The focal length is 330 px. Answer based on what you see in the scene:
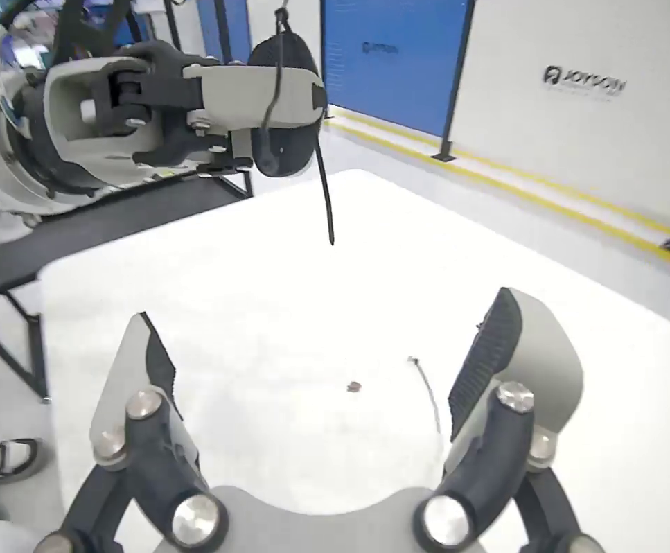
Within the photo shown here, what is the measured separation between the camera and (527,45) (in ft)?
4.390

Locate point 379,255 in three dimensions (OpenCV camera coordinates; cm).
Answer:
(5.7, -2.4, 46.1)

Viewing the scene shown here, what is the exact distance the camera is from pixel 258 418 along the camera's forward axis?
0.287 metres

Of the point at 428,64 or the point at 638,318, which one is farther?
the point at 428,64

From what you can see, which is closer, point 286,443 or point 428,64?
point 286,443

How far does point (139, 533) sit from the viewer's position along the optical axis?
8.71 inches

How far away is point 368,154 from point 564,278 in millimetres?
1913

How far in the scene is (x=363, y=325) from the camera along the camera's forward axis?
0.368 meters

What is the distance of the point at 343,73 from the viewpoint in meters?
2.139

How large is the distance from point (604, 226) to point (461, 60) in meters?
1.093

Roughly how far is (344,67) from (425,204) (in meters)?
1.958

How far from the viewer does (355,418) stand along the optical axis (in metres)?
0.289

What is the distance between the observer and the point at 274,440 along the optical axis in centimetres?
27.3

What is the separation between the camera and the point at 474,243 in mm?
488

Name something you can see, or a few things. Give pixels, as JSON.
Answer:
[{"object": "long strap", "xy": [325, 190]}]

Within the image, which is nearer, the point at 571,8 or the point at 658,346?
the point at 658,346

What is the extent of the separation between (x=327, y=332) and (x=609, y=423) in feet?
0.879

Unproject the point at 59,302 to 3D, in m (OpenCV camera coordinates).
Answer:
(-0.308, 0.031, 0.371)
